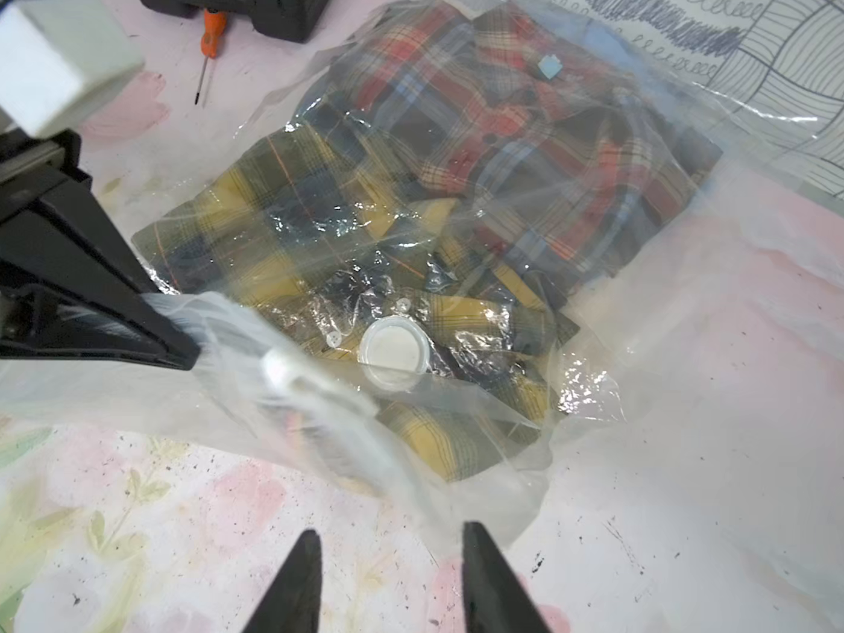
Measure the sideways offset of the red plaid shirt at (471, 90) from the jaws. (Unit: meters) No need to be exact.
Right: 0.08 meters
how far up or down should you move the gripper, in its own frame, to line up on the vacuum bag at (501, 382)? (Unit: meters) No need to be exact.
Down: 0.09 meters
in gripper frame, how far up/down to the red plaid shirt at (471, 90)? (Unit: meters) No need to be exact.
Up: 0.10 meters
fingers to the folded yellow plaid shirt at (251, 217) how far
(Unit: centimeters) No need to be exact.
~33 centimeters
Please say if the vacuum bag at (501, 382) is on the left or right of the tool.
Right
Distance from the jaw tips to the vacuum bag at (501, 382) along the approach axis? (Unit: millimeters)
~194 millimeters
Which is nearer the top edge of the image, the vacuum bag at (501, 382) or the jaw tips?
The vacuum bag at (501, 382)
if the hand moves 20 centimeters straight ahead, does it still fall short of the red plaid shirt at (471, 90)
Yes
